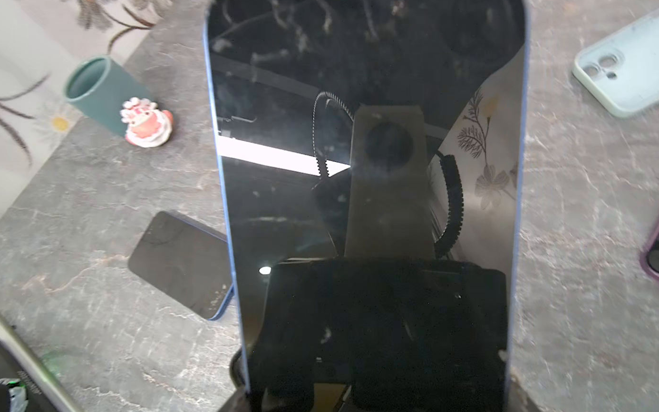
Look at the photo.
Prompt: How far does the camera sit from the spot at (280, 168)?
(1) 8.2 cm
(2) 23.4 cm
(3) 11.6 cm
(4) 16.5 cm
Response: 1

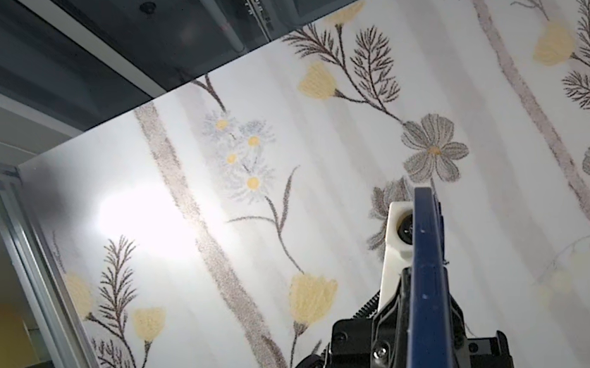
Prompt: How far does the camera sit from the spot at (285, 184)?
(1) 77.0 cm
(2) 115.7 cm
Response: 1

